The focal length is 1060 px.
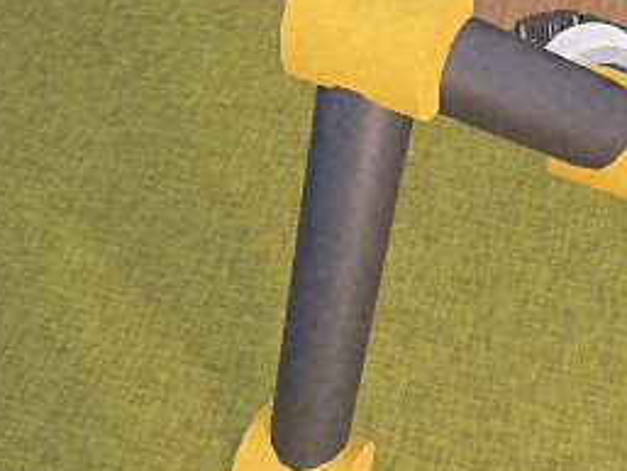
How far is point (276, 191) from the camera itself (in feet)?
2.957

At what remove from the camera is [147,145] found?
3.082 ft

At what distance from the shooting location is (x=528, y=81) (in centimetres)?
49.7

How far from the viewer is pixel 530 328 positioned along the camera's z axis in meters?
0.808

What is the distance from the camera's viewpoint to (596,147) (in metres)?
0.528

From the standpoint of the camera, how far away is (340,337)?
0.549 metres

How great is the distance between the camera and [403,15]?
17.70 inches
